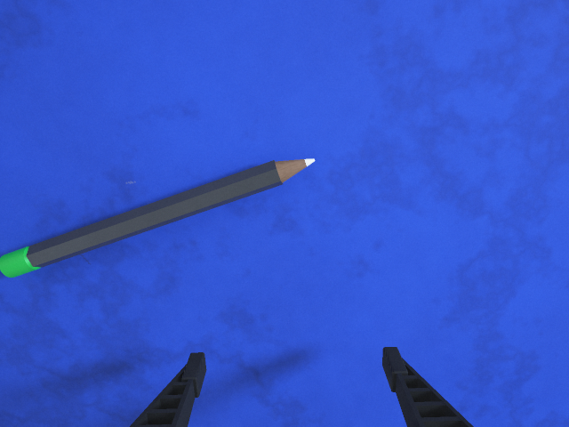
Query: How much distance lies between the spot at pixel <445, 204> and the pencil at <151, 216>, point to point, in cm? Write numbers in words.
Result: twelve centimetres
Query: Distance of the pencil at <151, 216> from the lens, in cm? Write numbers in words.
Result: fifteen centimetres
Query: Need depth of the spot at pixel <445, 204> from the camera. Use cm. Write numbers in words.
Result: sixteen centimetres
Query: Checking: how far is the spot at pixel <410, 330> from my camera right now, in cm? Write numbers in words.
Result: eighteen centimetres
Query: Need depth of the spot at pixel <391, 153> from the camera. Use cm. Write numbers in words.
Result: fifteen centimetres
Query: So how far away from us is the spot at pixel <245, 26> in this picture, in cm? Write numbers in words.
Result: fourteen centimetres
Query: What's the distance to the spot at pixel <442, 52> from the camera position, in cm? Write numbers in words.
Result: fourteen centimetres
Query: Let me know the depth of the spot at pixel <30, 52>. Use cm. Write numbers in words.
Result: fourteen centimetres
